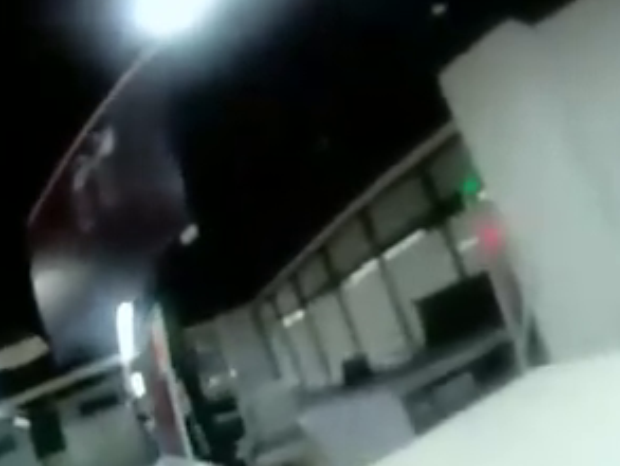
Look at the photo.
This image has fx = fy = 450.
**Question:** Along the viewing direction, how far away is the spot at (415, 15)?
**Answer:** The spot at (415, 15) sits about 2736 millimeters away.

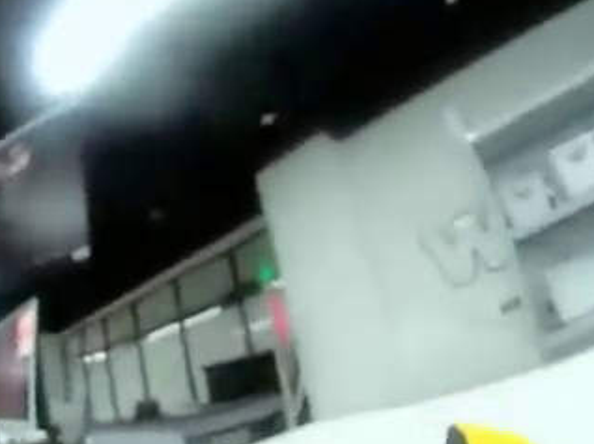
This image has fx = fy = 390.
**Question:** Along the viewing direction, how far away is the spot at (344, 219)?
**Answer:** The spot at (344, 219) sits about 3079 millimeters away.

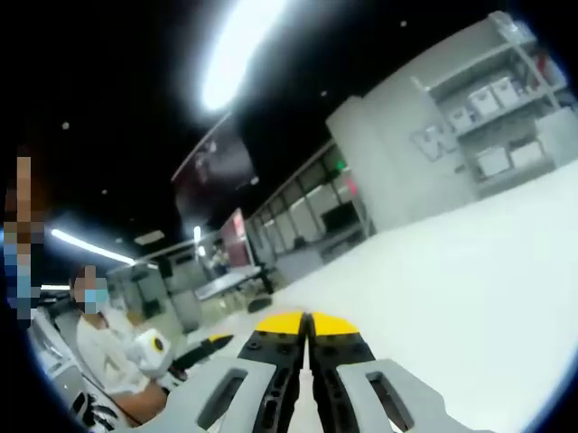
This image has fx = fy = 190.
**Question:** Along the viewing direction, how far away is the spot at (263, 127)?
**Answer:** The spot at (263, 127) sits about 2921 millimeters away.

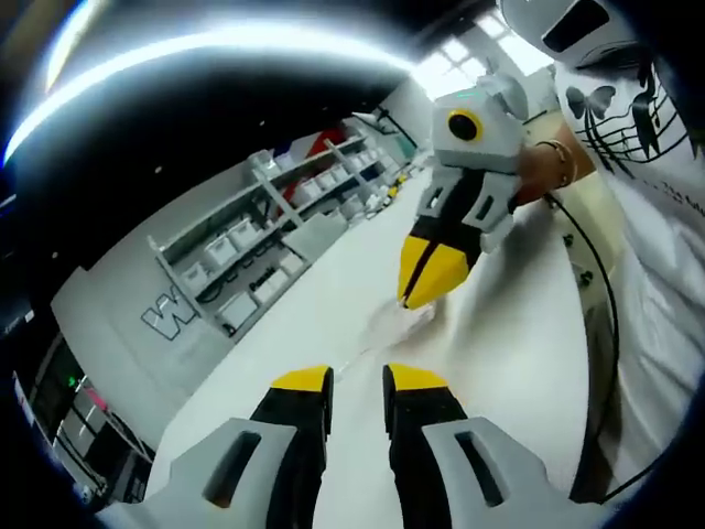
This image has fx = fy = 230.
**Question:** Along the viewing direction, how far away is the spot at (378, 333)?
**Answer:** The spot at (378, 333) sits about 242 millimeters away.

